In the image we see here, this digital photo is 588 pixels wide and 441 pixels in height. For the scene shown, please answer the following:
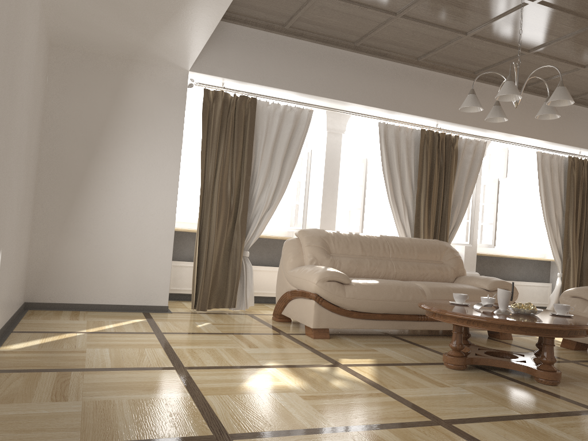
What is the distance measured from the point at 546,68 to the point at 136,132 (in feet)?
14.6

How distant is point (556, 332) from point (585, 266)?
4.55 meters

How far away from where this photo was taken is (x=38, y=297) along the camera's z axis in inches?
172

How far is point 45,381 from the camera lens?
241cm

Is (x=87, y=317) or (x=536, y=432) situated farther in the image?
(x=87, y=317)

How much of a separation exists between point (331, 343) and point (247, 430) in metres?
1.96

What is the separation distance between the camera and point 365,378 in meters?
2.93

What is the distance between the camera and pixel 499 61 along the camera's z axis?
5.58m

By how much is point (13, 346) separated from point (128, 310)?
1.62 metres

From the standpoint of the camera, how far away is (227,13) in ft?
16.0

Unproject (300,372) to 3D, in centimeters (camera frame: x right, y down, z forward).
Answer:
(3, 88, 294)

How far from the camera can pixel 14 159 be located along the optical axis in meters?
3.09

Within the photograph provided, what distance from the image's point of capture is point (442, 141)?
6.10m

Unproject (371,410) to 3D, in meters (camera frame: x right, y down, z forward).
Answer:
(0.36, 0.88, 2.36)

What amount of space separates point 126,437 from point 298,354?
1.71 meters

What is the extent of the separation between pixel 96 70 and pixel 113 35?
1.83ft

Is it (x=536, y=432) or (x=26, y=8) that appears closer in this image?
(x=536, y=432)

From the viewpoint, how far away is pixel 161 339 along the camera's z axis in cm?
357

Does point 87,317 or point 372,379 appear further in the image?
point 87,317

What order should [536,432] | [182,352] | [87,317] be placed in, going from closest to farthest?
[536,432]
[182,352]
[87,317]

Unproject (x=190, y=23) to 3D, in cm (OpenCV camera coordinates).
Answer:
(-76, -146, 376)

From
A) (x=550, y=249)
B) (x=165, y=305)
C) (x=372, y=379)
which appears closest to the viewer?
(x=372, y=379)

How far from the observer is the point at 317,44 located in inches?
211
